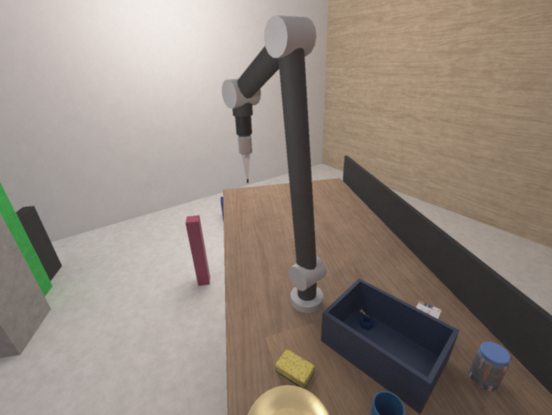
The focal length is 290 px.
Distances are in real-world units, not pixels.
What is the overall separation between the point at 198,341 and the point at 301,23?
195.3 cm

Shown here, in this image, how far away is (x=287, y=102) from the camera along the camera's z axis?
0.758 meters

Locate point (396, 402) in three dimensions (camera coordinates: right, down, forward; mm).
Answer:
(267, 432, 653)

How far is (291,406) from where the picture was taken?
2.410 feet

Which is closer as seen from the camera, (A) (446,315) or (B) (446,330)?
(B) (446,330)

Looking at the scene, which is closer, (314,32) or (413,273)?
(314,32)

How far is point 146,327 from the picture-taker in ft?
6.926

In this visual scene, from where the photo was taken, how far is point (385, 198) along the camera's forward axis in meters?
1.521

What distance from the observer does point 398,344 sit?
88.0cm

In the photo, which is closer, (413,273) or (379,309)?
(379,309)

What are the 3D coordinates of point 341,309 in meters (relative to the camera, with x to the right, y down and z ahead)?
(0.203, 0.318, 0.916)

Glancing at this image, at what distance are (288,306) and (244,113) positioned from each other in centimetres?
67.4

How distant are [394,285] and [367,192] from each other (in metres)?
0.724

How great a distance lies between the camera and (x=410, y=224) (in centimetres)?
132.4

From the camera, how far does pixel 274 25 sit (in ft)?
2.260

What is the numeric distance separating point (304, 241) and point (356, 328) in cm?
32.5

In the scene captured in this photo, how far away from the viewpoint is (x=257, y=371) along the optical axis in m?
0.826
